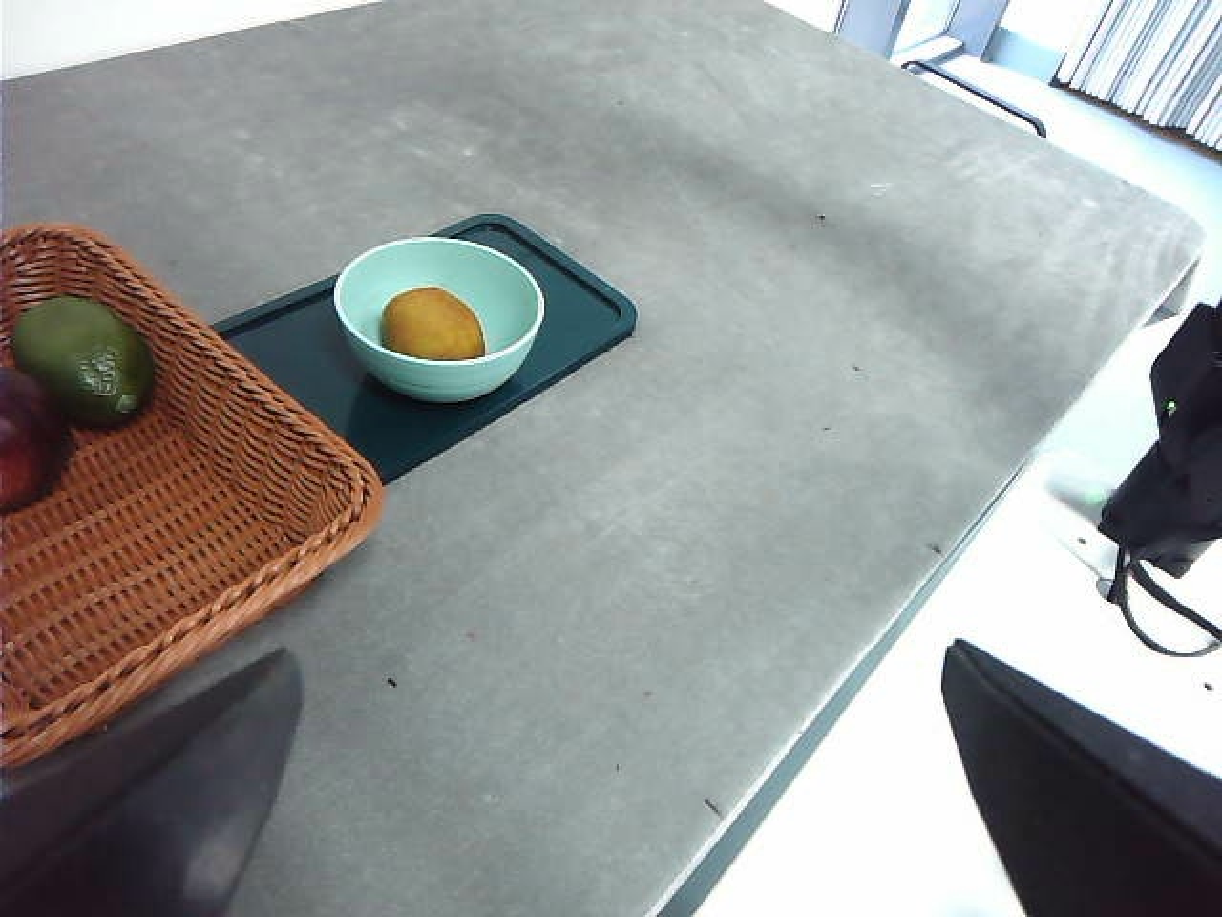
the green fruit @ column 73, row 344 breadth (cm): 4.9
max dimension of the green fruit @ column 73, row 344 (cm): 7.5
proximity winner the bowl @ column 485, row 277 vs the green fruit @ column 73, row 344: green fruit
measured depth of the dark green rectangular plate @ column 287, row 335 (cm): 55.6
